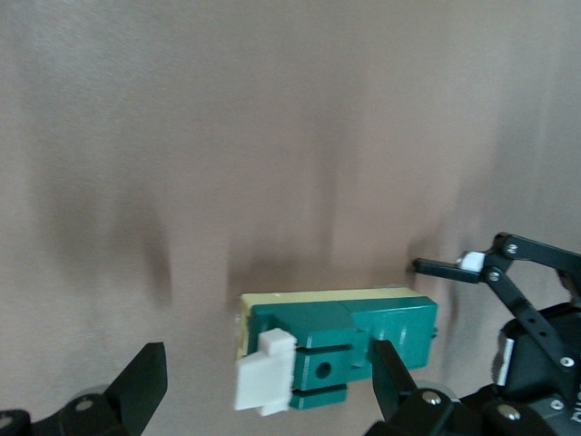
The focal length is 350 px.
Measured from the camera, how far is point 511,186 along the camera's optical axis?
27.4cm

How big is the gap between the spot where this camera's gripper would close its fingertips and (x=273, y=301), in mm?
35

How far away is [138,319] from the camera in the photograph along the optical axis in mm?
177

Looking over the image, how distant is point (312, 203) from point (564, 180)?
9.59 inches

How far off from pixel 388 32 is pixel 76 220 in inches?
7.68

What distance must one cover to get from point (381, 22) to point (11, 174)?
0.201 meters

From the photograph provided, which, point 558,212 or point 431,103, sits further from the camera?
point 558,212

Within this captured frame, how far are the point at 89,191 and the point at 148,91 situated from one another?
53 millimetres

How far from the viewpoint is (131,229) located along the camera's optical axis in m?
0.168

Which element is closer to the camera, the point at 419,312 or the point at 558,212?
the point at 419,312

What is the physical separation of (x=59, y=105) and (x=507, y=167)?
29.0cm

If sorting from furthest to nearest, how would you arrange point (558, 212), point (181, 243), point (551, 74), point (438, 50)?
point (558, 212)
point (551, 74)
point (438, 50)
point (181, 243)

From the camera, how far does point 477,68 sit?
237mm

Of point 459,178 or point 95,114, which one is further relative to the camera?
point 459,178

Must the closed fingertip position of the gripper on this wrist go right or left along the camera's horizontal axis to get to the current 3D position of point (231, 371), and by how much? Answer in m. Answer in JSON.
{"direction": "left", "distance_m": 0.025}

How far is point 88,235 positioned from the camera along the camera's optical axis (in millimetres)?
161

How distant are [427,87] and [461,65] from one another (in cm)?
3.3

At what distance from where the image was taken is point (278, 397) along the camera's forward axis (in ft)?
0.546

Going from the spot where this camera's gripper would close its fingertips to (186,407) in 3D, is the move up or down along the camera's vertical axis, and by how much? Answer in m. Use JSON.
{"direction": "down", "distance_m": 0.047}

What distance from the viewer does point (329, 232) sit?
0.701ft

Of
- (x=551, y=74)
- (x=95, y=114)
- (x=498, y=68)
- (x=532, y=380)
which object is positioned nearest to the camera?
(x=95, y=114)

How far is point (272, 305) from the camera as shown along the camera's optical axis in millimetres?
187

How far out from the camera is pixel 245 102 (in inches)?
7.02

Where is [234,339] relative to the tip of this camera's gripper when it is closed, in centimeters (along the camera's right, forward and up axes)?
(-2.2, 3.7, -0.9)

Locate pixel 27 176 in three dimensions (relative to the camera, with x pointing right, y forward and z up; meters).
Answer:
(-0.112, 0.147, 0.018)

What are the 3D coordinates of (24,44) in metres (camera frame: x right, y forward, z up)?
(-0.107, 0.139, 0.069)

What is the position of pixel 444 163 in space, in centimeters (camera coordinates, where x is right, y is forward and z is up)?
(10.5, 24.1, 3.8)
